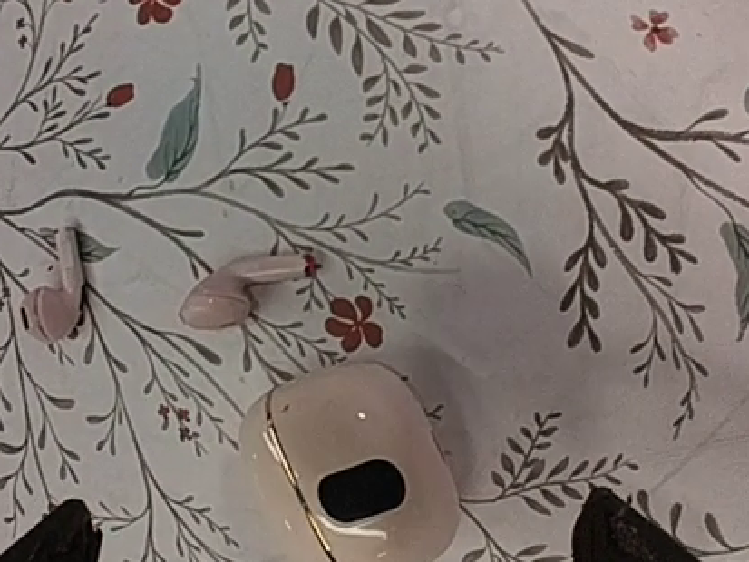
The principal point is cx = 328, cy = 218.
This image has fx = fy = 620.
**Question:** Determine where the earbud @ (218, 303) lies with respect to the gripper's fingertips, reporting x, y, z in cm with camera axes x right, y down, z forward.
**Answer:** -2.7, -3.2, 5.0

